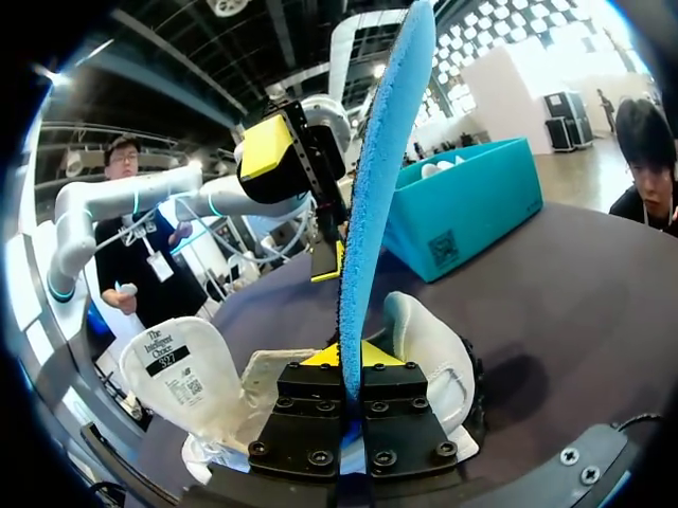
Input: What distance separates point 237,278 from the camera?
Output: Maybe 334.4 cm.
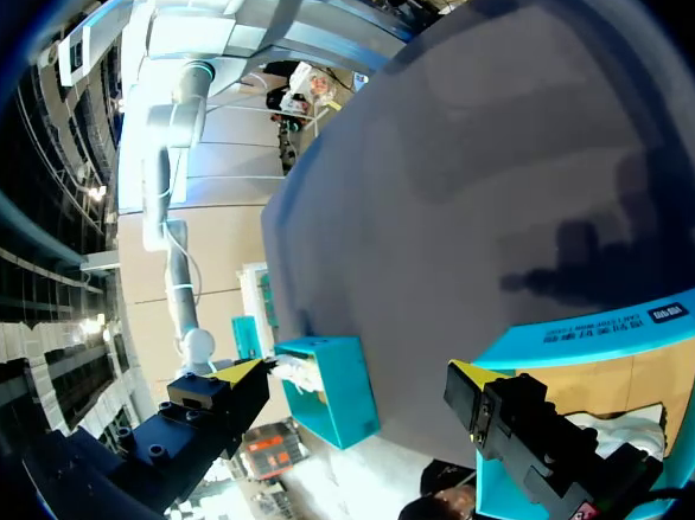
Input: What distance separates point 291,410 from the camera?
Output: Maybe 82.3 cm.
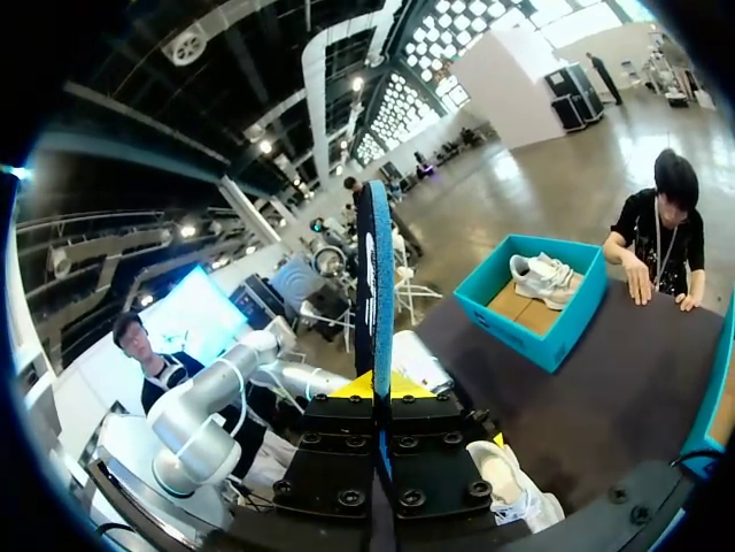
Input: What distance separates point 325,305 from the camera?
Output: Maybe 266.6 cm.
